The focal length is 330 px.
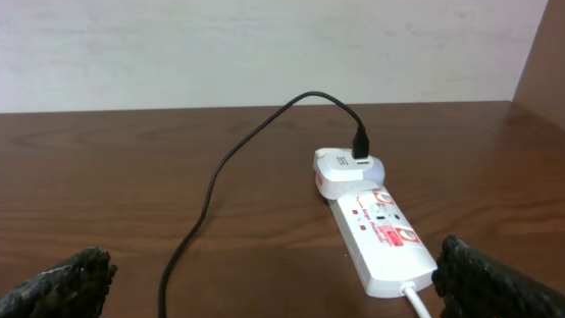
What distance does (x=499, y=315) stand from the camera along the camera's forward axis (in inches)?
2.70

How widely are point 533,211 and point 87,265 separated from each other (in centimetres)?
46.3

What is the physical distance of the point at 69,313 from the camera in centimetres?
7.9

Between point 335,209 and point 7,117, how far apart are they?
0.581m

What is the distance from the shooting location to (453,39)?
0.618 meters

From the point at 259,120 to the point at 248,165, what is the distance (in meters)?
0.145

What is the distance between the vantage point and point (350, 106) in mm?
645

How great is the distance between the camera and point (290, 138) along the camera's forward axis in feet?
1.710

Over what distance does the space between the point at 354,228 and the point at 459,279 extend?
0.243 metres

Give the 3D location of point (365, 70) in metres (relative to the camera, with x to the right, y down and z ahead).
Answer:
(0.154, -0.165, 0.625)

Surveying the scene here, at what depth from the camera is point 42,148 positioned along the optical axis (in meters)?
0.465

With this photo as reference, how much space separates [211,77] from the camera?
586 millimetres

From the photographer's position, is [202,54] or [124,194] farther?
[202,54]

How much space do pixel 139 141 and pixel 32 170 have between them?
143 millimetres

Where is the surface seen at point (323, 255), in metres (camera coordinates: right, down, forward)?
(0.039, 0.092, 0.321)

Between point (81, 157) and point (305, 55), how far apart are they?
0.399 meters

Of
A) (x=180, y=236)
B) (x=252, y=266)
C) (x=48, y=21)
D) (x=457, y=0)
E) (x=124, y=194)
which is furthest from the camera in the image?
(x=457, y=0)

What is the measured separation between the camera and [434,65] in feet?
2.103

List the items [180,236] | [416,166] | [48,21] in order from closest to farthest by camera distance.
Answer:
[180,236], [416,166], [48,21]

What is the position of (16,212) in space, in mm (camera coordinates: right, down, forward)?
(-294, 59, 347)

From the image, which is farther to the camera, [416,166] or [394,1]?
[394,1]

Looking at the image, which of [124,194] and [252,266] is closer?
[252,266]

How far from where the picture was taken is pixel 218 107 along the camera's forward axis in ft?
2.017
